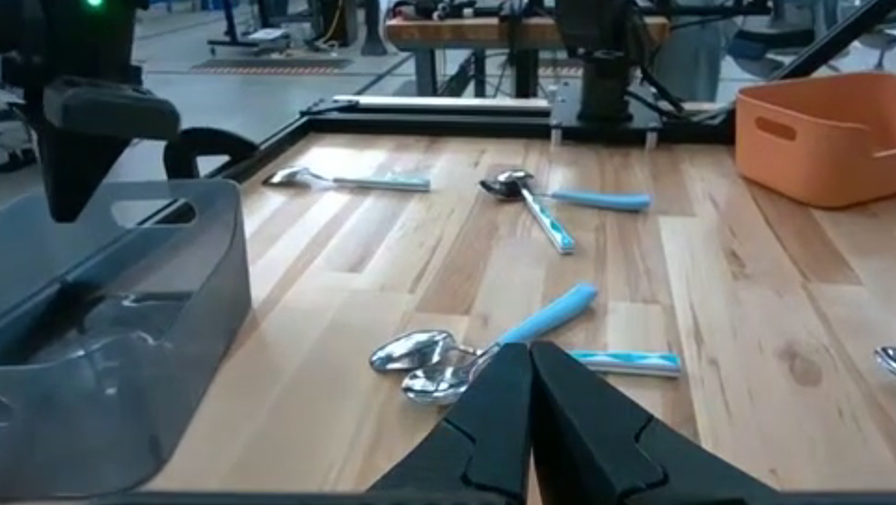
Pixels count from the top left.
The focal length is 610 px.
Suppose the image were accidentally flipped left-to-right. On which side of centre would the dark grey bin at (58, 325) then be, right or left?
right
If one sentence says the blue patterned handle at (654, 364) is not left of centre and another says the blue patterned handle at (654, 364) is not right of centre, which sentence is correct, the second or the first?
the first
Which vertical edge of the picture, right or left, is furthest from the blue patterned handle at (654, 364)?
left
